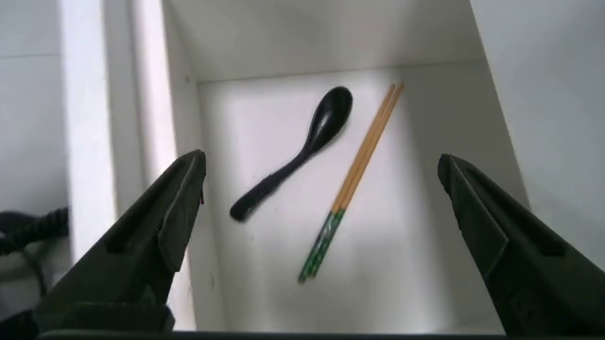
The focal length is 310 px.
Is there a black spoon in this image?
yes
